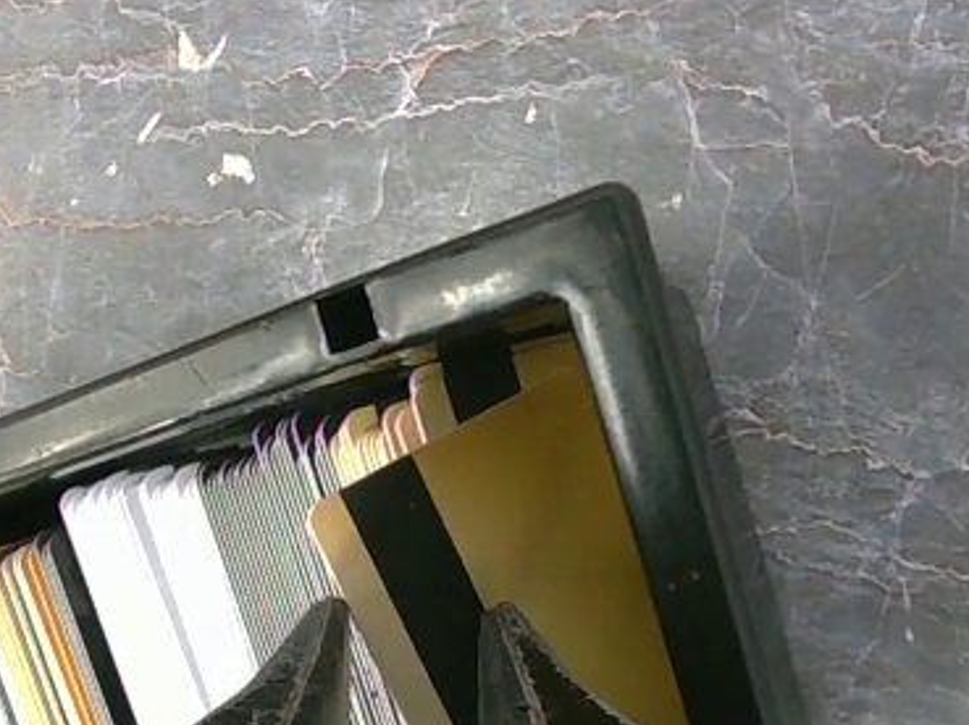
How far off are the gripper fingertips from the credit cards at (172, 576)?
Estimated at 5.2 centimeters.
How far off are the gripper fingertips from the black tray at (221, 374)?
Estimated at 4.6 centimeters.
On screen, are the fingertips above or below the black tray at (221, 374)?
The fingertips appear below the black tray at (221, 374) in the camera image.
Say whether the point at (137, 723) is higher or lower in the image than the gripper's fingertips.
The point at (137, 723) is lower in the image.
